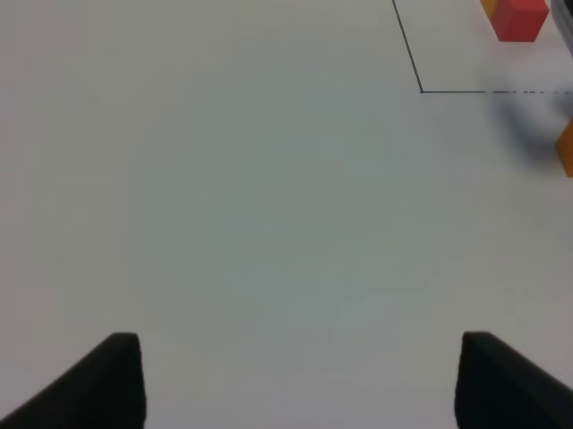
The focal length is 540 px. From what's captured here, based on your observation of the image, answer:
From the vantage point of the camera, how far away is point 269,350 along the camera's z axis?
0.358m

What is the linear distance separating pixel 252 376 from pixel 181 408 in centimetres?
24.3

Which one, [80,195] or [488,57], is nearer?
[80,195]

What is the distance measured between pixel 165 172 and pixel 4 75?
0.196 metres

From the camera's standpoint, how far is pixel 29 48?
536mm

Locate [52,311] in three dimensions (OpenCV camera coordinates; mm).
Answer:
(-158, 62, 362)

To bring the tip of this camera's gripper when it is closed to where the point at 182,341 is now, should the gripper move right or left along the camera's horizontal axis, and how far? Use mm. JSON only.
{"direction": "left", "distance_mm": 27}

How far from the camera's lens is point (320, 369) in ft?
1.159

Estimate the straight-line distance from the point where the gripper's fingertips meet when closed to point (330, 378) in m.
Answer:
0.239

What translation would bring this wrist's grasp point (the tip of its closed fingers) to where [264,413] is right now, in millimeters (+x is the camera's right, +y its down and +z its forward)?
(-20, 89, 209)

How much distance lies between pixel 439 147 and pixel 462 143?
0.95 inches

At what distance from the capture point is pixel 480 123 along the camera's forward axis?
1.710ft

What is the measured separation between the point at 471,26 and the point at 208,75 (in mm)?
311

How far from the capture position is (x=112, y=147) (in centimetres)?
46.1

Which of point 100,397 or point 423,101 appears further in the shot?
point 423,101

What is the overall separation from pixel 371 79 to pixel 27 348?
389mm

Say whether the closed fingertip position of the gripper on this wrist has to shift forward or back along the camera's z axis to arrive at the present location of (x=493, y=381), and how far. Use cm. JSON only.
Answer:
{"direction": "back", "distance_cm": 1.9}

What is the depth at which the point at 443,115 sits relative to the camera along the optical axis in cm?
52.3

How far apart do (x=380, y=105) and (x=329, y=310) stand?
233 mm

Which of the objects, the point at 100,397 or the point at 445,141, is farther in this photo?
the point at 445,141

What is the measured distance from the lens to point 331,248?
1.360ft

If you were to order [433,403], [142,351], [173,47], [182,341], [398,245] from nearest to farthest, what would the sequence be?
[433,403] < [182,341] < [142,351] < [398,245] < [173,47]

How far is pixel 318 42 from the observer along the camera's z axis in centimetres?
58.2

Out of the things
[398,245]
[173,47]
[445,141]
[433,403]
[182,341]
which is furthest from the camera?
[173,47]

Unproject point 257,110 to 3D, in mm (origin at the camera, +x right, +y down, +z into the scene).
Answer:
(-32, -100, 506)

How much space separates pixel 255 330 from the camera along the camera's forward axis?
367 mm

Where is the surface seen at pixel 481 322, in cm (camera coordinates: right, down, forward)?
(13.4, 7.4, 38.6)
